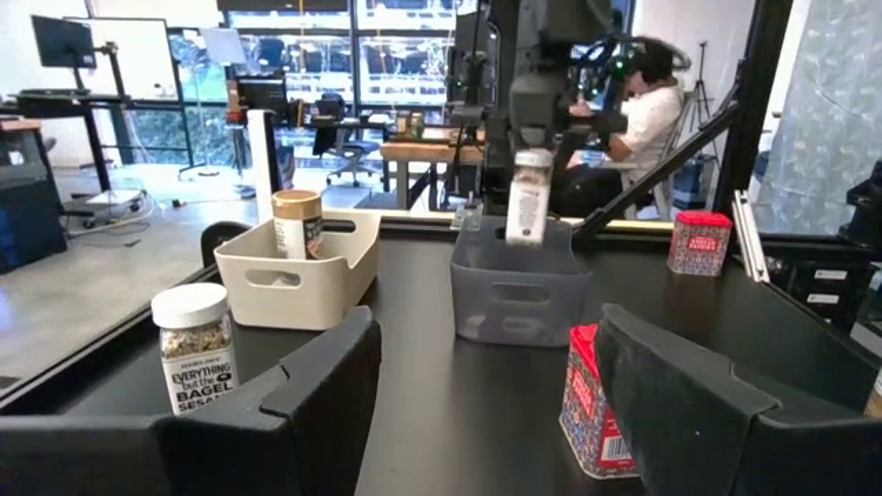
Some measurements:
Relative to the jaws, the side-to-side position of the grey bin near [513, 288] is 6.0 cm right.
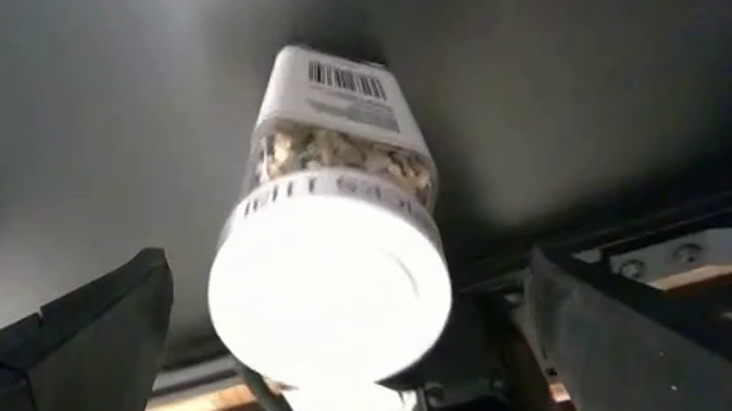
Relative to the jaws, the side-to-side position of the white-lidded spice jar near [330, 259] is 0.5 cm left.
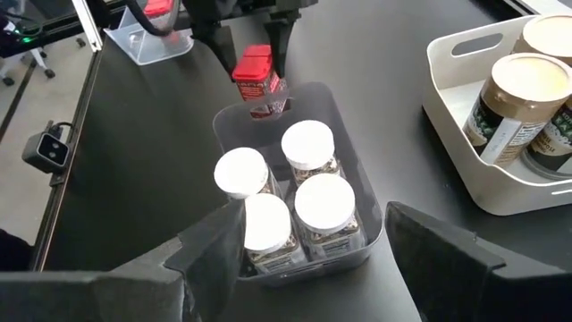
Relative to the jaws, the side-to-side position of the white tray near [455, 81] is 20.4 cm right.
